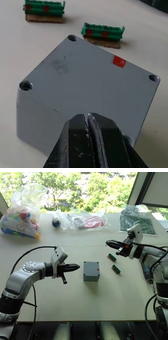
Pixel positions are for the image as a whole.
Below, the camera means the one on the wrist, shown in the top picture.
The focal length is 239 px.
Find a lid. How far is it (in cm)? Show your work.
Position in the image: (90, 74)
Opposite edges: (39, 64), (146, 114)
Size in the image = √((146 - 39)² + (114 - 64)²) = 118 px
Physical size ≈ 7.5 cm
Distance = focal length · physical size / size in the image = 239 · 7.5 / 118 = 15.2 cm
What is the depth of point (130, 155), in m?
0.069
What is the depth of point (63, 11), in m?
0.277
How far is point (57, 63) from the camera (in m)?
0.160
